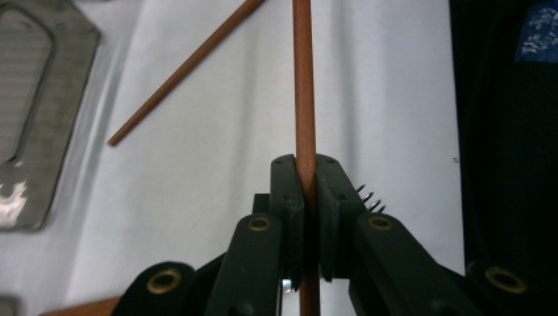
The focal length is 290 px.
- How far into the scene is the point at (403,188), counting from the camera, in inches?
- approx. 6.1in
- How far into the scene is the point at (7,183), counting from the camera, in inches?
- approx. 5.9in
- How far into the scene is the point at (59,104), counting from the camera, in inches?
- approx. 7.0in
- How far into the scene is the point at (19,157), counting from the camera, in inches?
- approx. 6.1in
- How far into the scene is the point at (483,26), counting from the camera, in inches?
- approx. 8.4in
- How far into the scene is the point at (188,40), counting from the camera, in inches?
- approx. 8.0in
